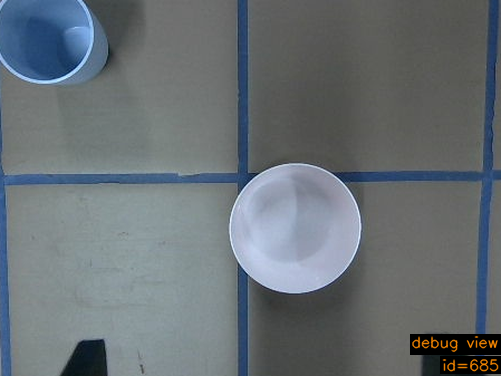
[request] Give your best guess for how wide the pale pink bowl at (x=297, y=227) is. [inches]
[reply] Measured across, the pale pink bowl at (x=297, y=227) comes to 4.8 in.
